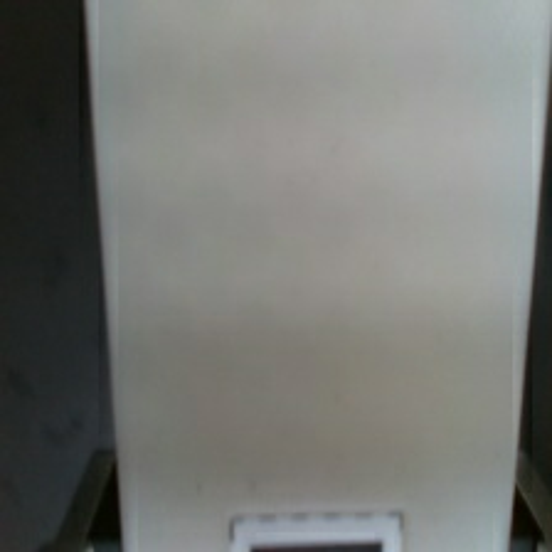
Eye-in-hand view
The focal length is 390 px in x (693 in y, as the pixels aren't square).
[INFO] lens-to-spot at (3, 471) distance: 8.8 inches.
[INFO] camera depth of the spot at (62, 353): 8.6 inches.
[INFO] line length the spot at (30, 33) to the spot at (62, 173): 1.6 inches.
[INFO] depth reading for the spot at (62, 173): 8.0 inches.
[INFO] direct distance the spot at (62, 353)–the spot at (25, 232): 1.6 inches.
[INFO] distance camera to the spot at (30, 33): 7.4 inches.
[INFO] lens-to-spot at (89, 245) distance: 8.3 inches.
